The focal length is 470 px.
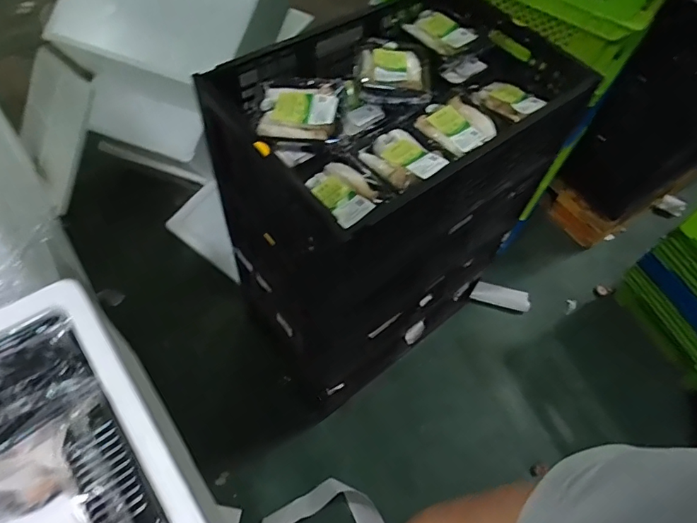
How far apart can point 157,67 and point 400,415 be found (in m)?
1.173

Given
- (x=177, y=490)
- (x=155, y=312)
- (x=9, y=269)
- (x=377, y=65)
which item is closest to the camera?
(x=177, y=490)

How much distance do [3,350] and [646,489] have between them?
475 millimetres

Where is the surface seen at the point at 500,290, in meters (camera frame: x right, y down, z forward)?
(0.478, 0.090, 1.488)

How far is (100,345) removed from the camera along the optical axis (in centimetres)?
41.1

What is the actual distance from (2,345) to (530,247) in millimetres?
1521

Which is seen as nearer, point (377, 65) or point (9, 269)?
point (9, 269)

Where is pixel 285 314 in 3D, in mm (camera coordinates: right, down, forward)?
(-149, 124, 1111)

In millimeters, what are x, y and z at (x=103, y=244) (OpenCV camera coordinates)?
(-711, -48, 1370)

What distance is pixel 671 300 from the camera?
1.290 meters

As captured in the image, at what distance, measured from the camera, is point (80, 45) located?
129.5cm

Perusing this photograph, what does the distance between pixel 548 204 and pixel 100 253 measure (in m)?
1.432

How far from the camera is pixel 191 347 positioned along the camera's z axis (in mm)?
1347

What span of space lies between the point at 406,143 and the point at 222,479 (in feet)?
3.118

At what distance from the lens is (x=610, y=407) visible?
129.7cm

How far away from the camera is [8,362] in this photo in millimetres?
406

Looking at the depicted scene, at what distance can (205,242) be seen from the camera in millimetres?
1473

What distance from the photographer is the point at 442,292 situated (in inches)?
50.12

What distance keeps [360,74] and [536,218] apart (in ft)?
3.359

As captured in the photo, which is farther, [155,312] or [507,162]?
[155,312]

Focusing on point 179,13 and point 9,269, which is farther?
point 179,13

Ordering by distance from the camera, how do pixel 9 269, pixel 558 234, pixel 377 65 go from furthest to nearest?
pixel 558 234, pixel 377 65, pixel 9 269

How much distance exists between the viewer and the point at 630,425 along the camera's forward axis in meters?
1.268
